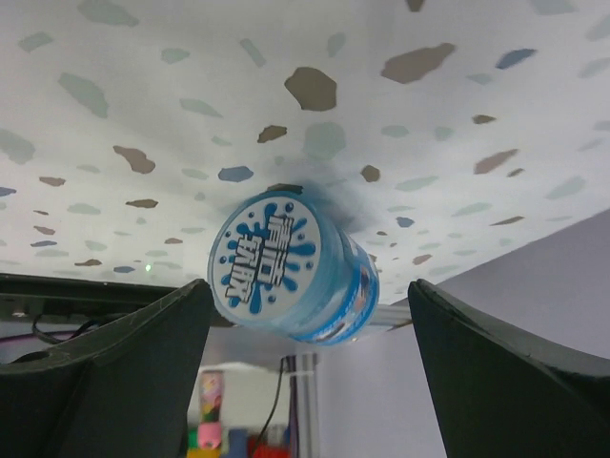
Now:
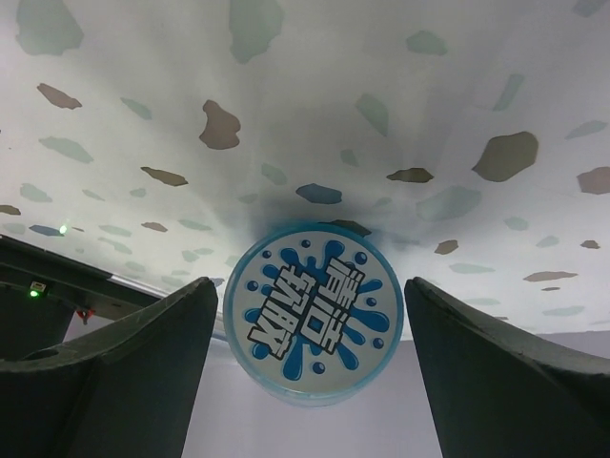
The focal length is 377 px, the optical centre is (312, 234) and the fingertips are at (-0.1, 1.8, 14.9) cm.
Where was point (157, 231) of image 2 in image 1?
[178, 243]
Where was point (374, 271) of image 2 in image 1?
[299, 213]
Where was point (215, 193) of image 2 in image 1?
[179, 201]
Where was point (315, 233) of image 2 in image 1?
[256, 204]
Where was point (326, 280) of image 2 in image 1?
[268, 234]
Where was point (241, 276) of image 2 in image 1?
[215, 256]
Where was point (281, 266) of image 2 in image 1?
[238, 238]
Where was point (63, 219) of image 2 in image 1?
[124, 257]
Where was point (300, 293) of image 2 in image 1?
[253, 252]
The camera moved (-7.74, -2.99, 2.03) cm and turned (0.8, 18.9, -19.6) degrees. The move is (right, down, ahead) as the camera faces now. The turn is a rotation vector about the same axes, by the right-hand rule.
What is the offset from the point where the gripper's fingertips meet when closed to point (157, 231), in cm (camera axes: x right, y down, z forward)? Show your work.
Match in image 1: (178, 243)
Lens distortion: small
With the camera's turn undone = (178, 243) rotated by (-0.8, -18.9, 19.6) degrees = (21, 172)
Parallax in x = 21 − 157 = -136 px
Pixels from centre = 21 − 312 = -291 px
Depth = (focal length × move right − pixels from centre × move ahead) ÷ parallax = (377 × (-7.74) − (-291) × 2.03) ÷ (-136) = (-2917.98 − (-590.73)) ÷ (-136) = -2327.25 ÷ (-136) = 17.1 cm
Right of the camera = (x − centre x) × depth ÷ focal length = (157 − 312) × 17.1 ÷ 377 = -7.0 cm
Down from the camera = (y − centre y) × depth ÷ focal length = (231 − 234) × 17.1 ÷ 377 = -0.1 cm
From the fingertips = (right, down, depth) − fingertips = (-7.0, -0.1, 17.1) − (-0.1, 1.8, 14.9) = (-6.9, -1.9, 2.2) cm
Would the fingertips close on that exact spot? no
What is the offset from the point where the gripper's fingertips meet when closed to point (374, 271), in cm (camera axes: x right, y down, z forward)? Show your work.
Match in image 1: (299, 213)
Lens distortion: small
With the camera's turn undone = (299, 213) rotated by (-0.8, -18.9, 19.6) degrees = (179, 192)
Parallax in x = 179 − 374 = -195 px
Pixels from centre = 179 − 312 = -133 px
Depth = (focal length × move right − pixels from centre × move ahead) ÷ parallax = (377 × (-7.74) − (-133) × 2.03) ÷ (-195) = (-2917.98 − (-269.99)) ÷ (-195) = -2647.99 ÷ (-195) = 13.6 cm
Right of the camera = (x − centre x) × depth ÷ focal length = (374 − 312) × 13.6 ÷ 377 = 2.2 cm
Down from the camera = (y − centre y) × depth ÷ focal length = (271 − 234) × 13.6 ÷ 377 = 1.3 cm
From the fingertips = (right, down, depth) − fingertips = (2.2, 1.3, 13.6) − (-0.1, 1.8, 14.9) = (2.3, -0.5, -1.3) cm
Would the fingertips close on that exact spot? maybe
